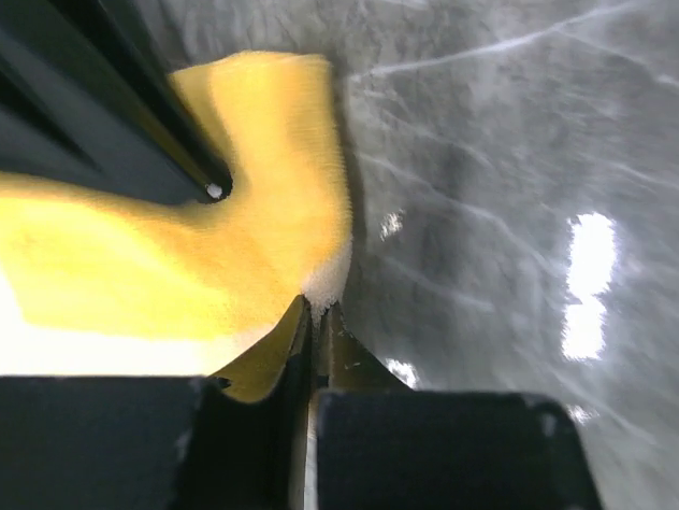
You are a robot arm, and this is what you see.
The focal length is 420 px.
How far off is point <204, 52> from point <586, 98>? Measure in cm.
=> 12.9
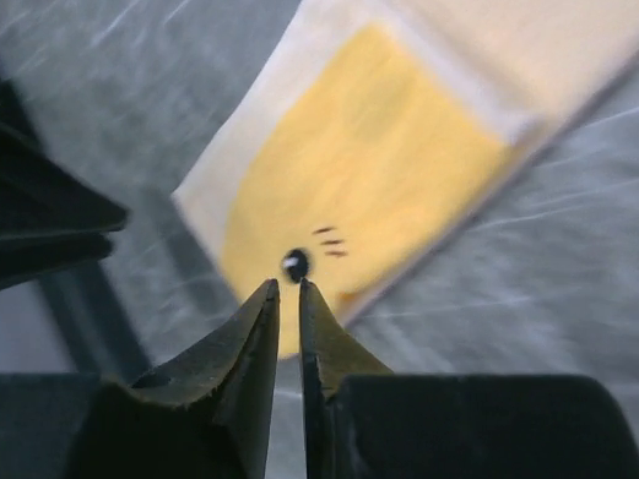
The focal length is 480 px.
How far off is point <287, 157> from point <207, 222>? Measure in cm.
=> 7.3
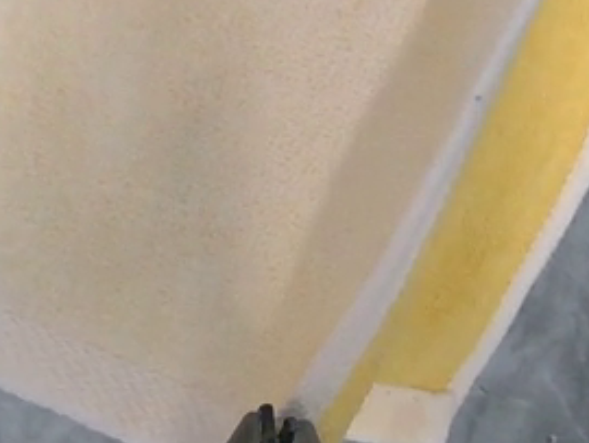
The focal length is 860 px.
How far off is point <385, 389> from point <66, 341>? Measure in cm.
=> 7.5
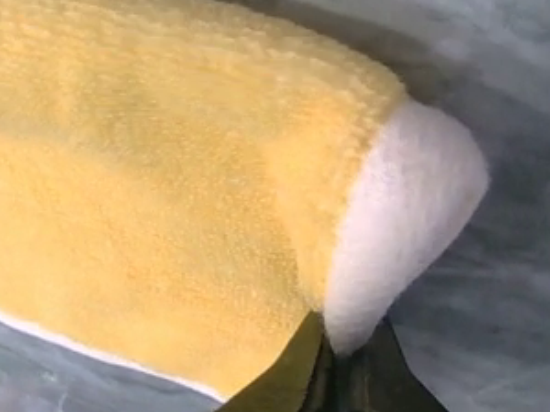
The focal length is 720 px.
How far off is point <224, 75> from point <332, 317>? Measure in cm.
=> 4.4
